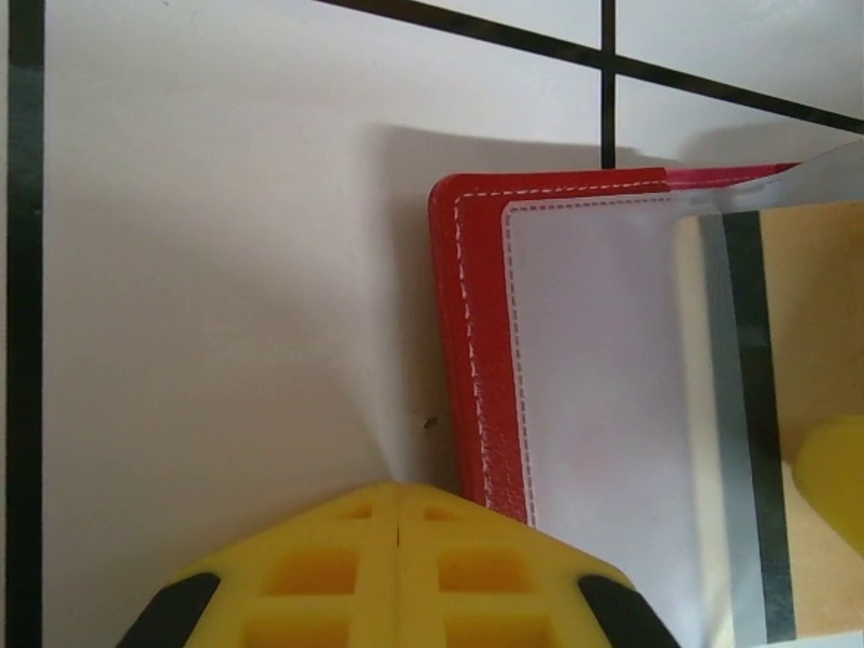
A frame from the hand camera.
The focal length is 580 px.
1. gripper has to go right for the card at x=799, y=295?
yes
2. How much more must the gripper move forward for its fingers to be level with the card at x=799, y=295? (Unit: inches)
1.2 inches
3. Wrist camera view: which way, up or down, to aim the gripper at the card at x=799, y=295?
up
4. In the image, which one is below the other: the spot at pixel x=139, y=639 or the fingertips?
the spot at pixel x=139, y=639
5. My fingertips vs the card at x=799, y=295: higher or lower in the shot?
lower
